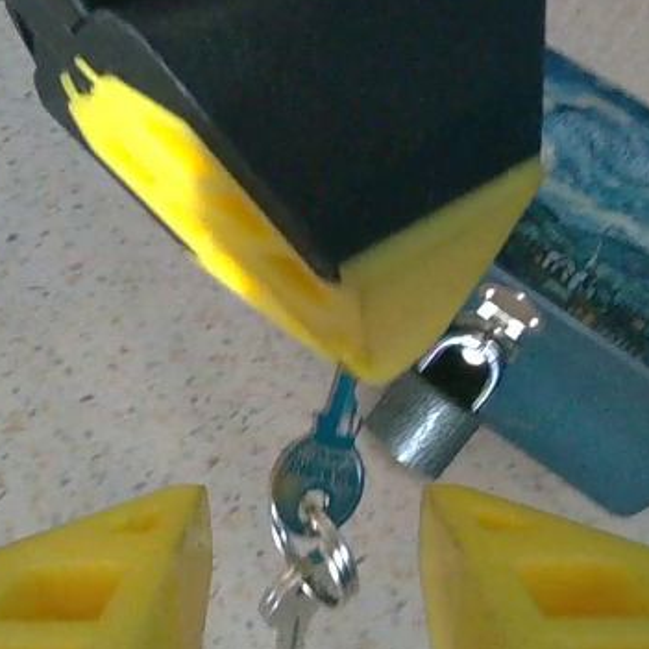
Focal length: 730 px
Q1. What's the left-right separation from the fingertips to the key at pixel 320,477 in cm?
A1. Around 0.1 centimetres right.

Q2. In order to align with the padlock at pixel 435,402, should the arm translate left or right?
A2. Going by the photo, right.

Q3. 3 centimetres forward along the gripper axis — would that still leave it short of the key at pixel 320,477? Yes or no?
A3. no

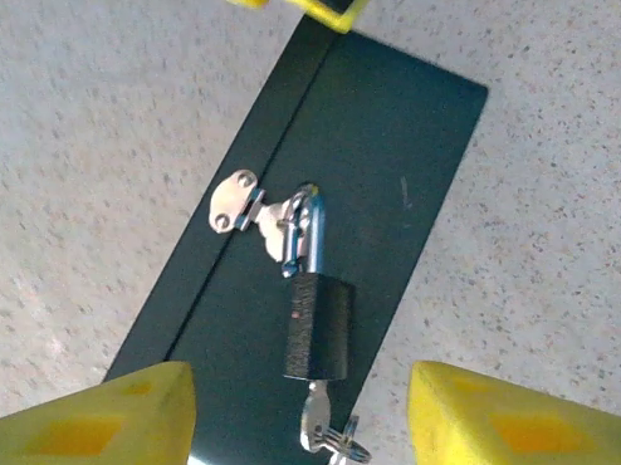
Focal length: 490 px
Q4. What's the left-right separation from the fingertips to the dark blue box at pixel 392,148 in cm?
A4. Around 3.3 centimetres right.

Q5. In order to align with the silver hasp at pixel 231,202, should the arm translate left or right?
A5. Going by the photo, left.

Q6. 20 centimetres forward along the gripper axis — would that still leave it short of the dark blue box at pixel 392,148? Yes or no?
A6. no

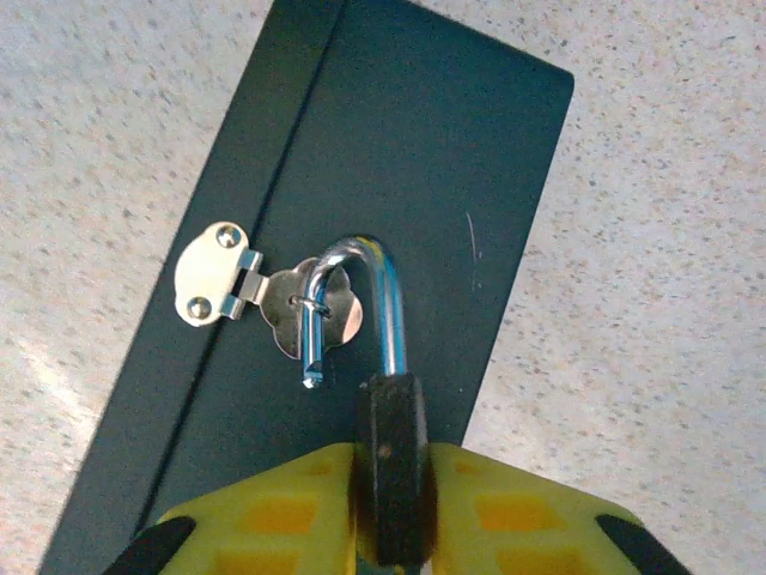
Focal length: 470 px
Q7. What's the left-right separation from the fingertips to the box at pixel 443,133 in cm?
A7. Around 1.2 centimetres right.

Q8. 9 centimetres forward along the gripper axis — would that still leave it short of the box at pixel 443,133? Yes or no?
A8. no

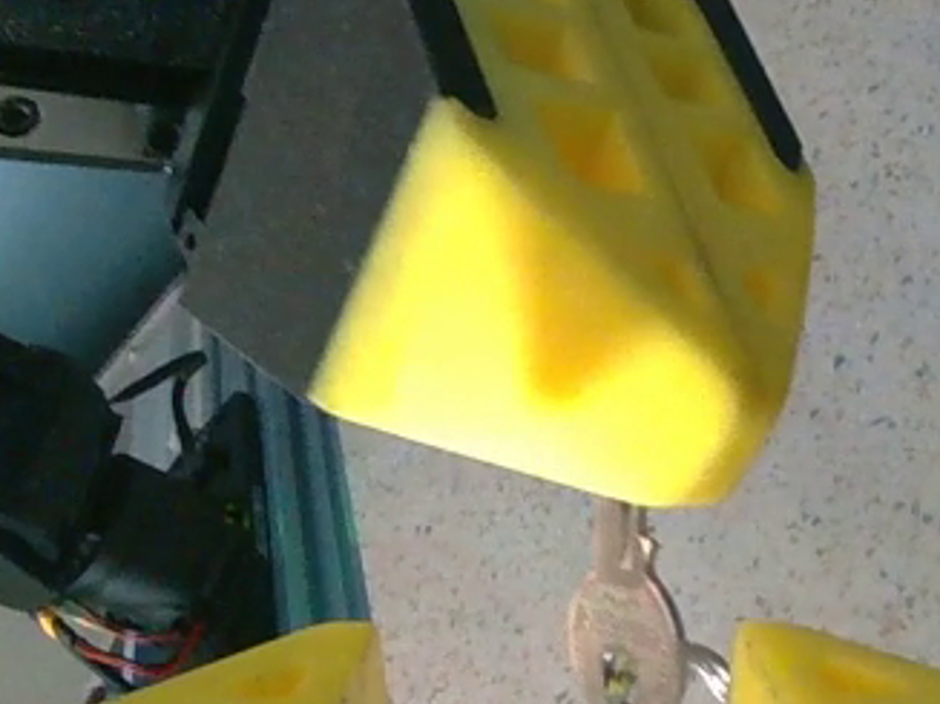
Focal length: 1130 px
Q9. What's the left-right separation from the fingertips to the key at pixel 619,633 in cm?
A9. Around 0.7 centimetres right.

